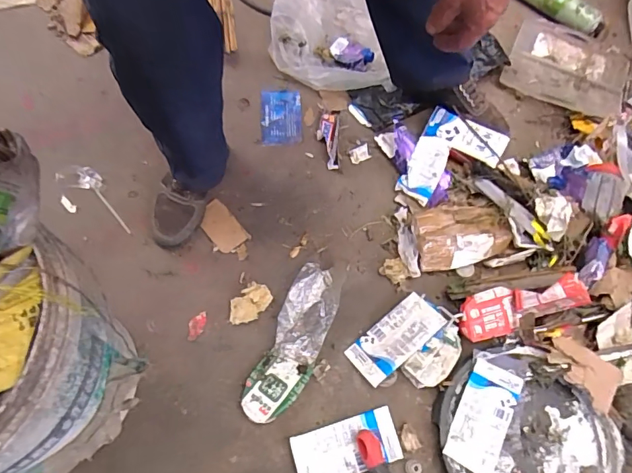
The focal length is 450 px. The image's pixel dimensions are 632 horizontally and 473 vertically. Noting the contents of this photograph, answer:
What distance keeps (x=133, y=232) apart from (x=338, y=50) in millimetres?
618

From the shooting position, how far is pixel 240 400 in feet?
2.392

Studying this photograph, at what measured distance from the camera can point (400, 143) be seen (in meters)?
0.951

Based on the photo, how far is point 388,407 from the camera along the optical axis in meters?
0.749

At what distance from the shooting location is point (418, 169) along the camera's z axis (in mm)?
920

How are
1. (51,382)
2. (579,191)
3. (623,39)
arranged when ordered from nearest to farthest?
(51,382)
(579,191)
(623,39)

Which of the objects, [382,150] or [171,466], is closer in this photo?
[171,466]

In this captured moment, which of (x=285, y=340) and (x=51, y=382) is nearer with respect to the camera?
(x=51, y=382)

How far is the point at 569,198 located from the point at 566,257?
0.399ft

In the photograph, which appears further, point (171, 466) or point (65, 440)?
point (171, 466)

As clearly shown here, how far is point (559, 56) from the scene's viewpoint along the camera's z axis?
1096 millimetres

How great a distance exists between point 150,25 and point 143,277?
464 millimetres

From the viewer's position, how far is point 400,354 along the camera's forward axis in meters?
0.760

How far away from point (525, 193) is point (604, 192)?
0.132m

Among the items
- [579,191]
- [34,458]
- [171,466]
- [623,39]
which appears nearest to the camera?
[34,458]

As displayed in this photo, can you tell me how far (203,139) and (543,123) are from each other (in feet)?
2.565

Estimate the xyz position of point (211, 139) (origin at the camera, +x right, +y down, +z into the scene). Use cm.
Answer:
(-17.9, -16.6, 76.1)

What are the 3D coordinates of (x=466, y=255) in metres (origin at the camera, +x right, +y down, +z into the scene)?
(0.285, 0.037, 0.846)

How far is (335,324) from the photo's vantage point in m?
0.804

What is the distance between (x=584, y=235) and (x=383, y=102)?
492 mm

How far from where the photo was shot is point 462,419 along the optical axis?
72.8cm

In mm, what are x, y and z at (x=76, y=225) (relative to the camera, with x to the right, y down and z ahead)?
(-454, -21, 846)

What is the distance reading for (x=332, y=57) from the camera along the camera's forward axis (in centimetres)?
104.6
